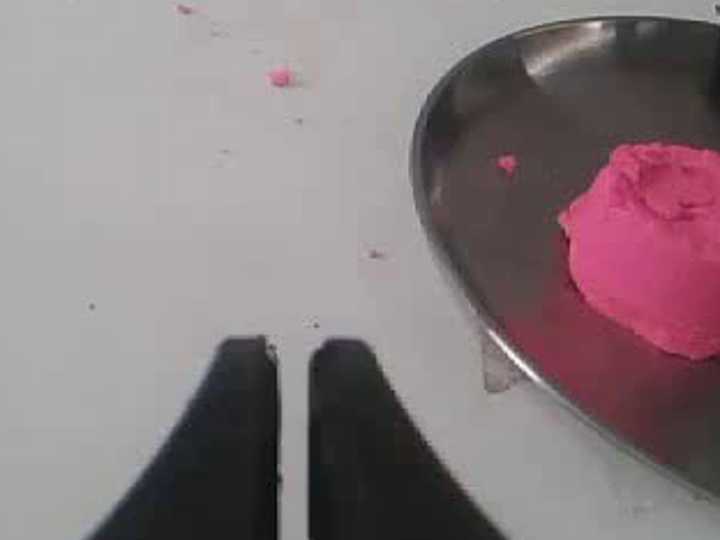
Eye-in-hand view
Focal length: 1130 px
Find the dough. Give the pixel, then the depth in inches.
Answer: 679,245, 13.8 inches
What's the depth to pixel 654,81?
Answer: about 18.6 inches
Point to a plate, then give the depth in inches.
Answer: 515,91, 17.6 inches
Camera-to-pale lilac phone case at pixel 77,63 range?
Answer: I don't see the pale lilac phone case anywhere in the frame.
